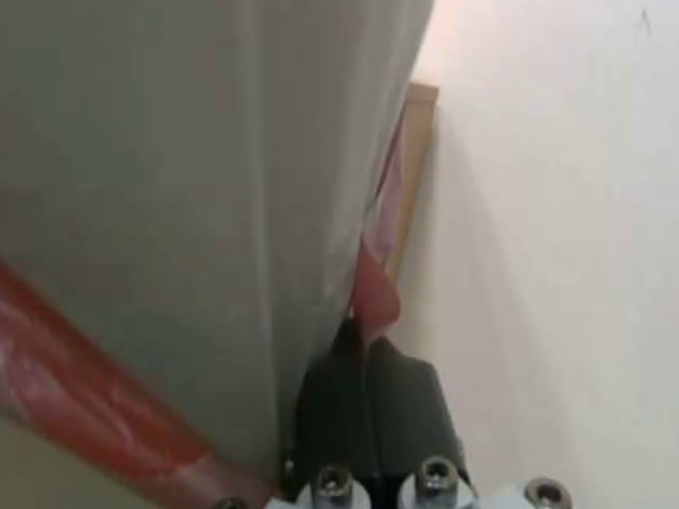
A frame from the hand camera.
1. How much distance separates the camera from pixel (496, 199)? Report lengths in centimetres.
Depth: 61.0 cm.
2. Range to pixel (462, 410)? Report lengths in centimetres.
That's 65.4 cm.
3. From where this photo was taken, how far away is pixel (563, 118)? Report lengths in centimetres.
About 57.7 cm from the camera.
